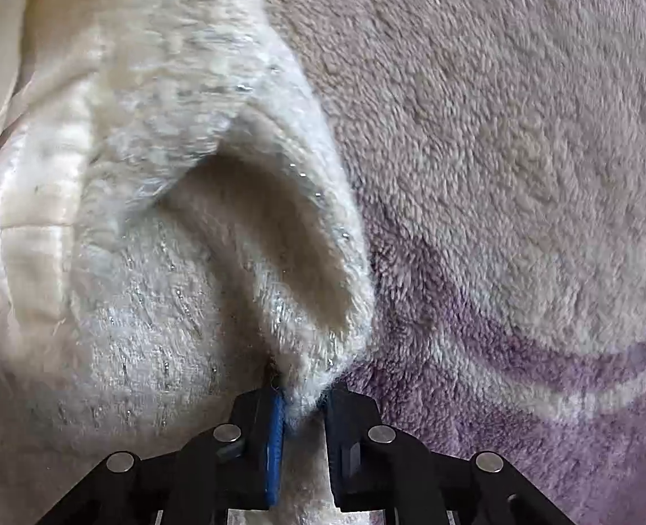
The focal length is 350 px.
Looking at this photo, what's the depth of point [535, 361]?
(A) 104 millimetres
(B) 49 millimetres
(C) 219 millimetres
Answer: A
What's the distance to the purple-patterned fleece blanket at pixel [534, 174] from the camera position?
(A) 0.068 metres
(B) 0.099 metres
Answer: B
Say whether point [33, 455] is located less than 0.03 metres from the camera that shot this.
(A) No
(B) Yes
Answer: A
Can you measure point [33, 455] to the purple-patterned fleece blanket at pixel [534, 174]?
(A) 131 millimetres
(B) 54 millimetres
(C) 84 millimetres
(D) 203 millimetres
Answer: D
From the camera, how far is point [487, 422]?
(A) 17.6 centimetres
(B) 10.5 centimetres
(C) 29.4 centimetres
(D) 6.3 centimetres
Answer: B
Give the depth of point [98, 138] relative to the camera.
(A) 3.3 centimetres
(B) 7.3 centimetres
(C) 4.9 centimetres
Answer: B
